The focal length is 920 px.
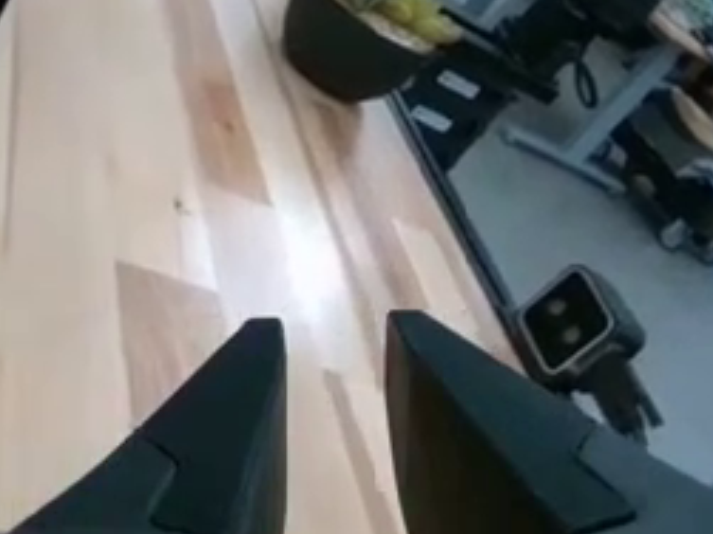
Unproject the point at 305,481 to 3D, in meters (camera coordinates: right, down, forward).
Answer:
(-0.018, 0.073, 0.321)

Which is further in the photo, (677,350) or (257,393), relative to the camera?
(677,350)

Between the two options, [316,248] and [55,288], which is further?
[316,248]

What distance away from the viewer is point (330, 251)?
44.9 centimetres

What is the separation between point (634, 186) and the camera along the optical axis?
3.866m

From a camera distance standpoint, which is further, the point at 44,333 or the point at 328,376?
the point at 328,376

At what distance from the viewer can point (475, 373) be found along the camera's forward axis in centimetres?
8.9

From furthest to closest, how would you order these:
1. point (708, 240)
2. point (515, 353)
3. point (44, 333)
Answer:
1. point (708, 240)
2. point (515, 353)
3. point (44, 333)

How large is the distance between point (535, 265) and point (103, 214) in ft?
8.205

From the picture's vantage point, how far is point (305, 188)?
48.0 cm

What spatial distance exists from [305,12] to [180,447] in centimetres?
52.7

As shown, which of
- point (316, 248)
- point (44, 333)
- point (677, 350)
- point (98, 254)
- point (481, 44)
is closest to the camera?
point (44, 333)

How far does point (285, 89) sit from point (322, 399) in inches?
10.07

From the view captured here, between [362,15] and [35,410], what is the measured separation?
0.362 m

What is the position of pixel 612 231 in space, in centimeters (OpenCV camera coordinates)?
(90.6, -13.4, 343.5)

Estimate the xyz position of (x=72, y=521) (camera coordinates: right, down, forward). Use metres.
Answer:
(-0.019, 0.017, 0.060)

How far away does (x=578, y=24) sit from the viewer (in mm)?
885

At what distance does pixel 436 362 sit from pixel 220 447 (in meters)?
0.028

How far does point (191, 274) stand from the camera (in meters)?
0.363

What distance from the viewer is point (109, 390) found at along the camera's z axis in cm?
29.1

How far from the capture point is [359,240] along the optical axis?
0.477 meters

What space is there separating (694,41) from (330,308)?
3.256m

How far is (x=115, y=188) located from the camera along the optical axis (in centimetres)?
37.0
